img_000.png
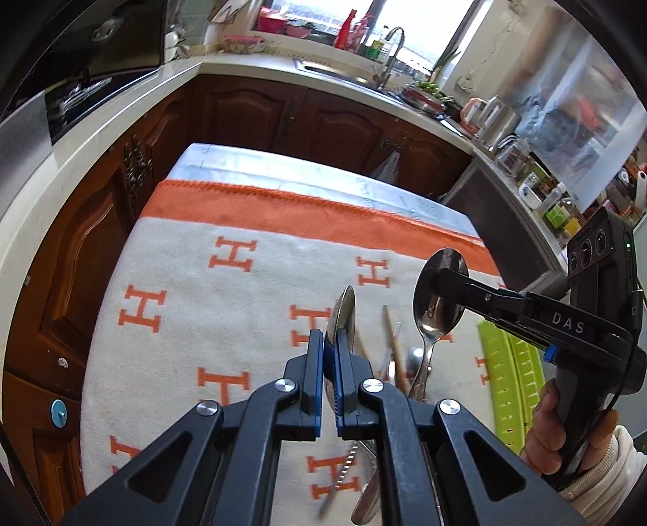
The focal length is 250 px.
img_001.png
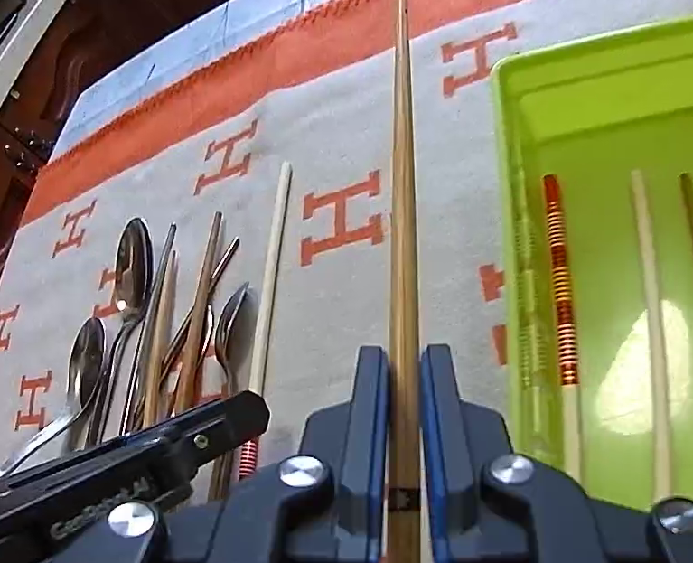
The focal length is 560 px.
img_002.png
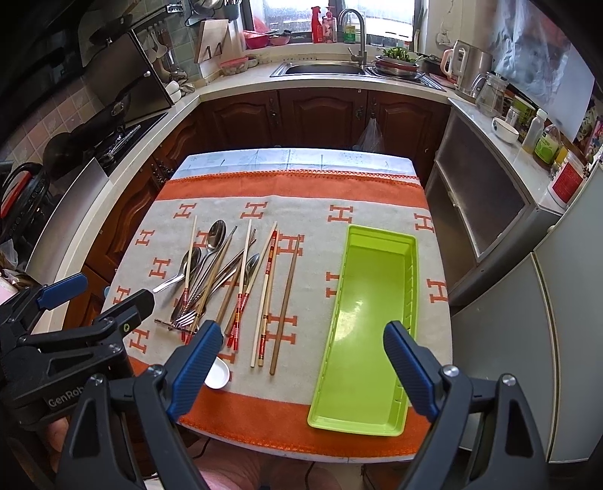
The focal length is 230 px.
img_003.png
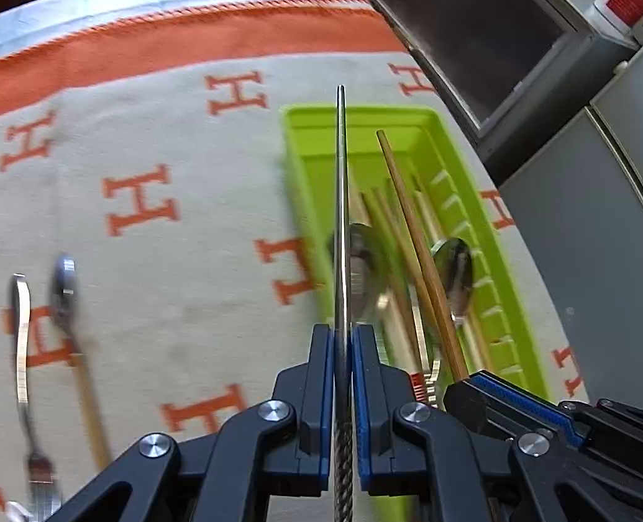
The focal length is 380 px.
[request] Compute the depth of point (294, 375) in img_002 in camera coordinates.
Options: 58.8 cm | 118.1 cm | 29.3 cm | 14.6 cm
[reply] 29.3 cm
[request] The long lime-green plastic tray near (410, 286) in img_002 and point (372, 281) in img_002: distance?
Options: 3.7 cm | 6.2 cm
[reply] 6.2 cm
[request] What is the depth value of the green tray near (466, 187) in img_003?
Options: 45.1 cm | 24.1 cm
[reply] 24.1 cm
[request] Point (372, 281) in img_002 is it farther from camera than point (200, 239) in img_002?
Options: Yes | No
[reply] No
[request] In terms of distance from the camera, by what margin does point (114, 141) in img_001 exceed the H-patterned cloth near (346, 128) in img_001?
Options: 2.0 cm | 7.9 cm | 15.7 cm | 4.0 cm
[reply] 15.7 cm
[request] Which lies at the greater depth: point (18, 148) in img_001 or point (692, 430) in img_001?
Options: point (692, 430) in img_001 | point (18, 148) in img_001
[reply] point (18, 148) in img_001
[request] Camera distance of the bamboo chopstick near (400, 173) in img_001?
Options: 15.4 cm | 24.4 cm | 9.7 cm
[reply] 15.4 cm
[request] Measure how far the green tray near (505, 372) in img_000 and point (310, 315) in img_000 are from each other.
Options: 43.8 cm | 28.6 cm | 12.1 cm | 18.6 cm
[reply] 28.6 cm
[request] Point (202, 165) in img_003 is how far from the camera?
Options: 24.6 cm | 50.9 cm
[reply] 24.6 cm
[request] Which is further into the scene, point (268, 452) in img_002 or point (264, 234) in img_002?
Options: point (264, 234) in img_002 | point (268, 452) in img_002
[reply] point (264, 234) in img_002
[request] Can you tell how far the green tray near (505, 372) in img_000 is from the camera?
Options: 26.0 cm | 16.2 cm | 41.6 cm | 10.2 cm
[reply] 26.0 cm
